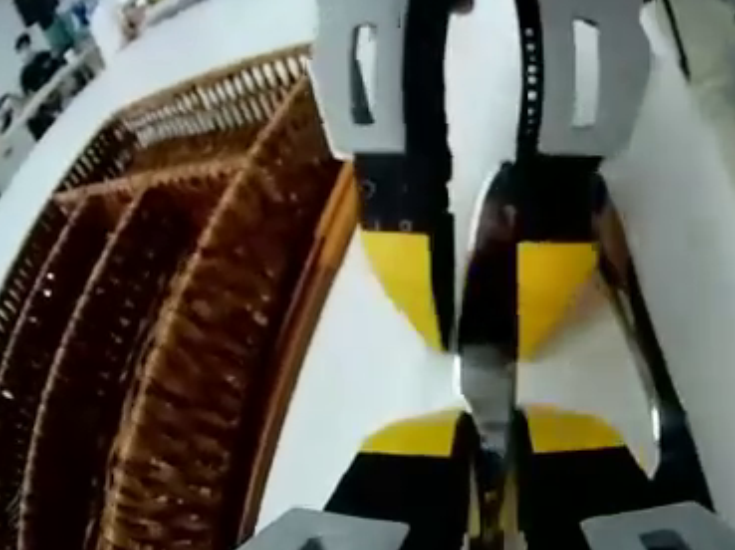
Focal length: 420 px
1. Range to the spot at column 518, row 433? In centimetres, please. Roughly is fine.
9 centimeters.
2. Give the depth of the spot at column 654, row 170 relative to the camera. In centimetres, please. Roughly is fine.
15 centimeters.
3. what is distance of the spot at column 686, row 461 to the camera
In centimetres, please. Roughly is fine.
9 centimeters.
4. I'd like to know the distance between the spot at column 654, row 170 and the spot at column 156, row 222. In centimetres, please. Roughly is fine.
25 centimeters.
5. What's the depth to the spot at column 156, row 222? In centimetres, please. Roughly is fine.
21 centimeters.
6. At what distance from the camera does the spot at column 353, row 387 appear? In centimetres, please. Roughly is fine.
15 centimeters.
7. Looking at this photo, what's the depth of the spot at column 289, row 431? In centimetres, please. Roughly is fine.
15 centimeters.
